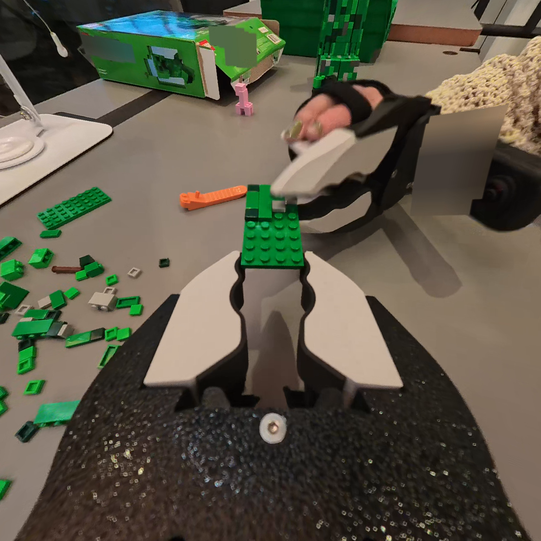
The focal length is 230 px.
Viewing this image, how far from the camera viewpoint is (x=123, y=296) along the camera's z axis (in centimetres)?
18.4

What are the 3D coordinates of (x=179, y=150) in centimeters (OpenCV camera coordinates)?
(-12.5, -16.5, 31.4)

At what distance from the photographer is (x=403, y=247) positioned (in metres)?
0.213

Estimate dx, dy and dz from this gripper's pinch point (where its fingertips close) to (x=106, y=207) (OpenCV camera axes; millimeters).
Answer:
(-179, -59, 102)

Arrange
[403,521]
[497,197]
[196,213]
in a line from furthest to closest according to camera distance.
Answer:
[196,213]
[497,197]
[403,521]

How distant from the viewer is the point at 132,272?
0.640 ft

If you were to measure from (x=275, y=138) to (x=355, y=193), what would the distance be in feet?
0.733

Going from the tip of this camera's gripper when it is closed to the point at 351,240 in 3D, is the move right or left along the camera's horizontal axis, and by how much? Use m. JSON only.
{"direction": "right", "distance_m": 0.077}

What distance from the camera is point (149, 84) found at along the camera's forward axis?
17.16 inches

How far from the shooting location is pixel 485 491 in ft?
0.145

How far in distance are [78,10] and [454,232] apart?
3.838m

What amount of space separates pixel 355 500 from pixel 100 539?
0.042 metres

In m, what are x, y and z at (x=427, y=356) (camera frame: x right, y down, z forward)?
(0.048, 0.026, 0.069)

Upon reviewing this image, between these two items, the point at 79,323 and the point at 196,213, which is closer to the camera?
the point at 79,323

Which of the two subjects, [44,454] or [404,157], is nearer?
[44,454]

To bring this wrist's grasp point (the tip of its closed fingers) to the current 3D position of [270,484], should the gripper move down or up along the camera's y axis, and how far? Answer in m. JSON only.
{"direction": "down", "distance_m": 0.048}

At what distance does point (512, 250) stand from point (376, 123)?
0.194 meters

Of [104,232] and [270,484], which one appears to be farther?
[104,232]

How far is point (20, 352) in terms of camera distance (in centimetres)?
15.5

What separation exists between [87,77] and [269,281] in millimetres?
3289

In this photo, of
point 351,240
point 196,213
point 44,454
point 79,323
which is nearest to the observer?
point 44,454

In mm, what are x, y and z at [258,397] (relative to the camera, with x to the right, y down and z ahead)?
(-8, 80, 143)

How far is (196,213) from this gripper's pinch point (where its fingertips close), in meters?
0.136

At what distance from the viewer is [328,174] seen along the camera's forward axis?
0.132 m

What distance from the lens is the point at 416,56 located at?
0.563 metres

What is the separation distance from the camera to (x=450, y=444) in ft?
0.166

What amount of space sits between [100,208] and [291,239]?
0.236m
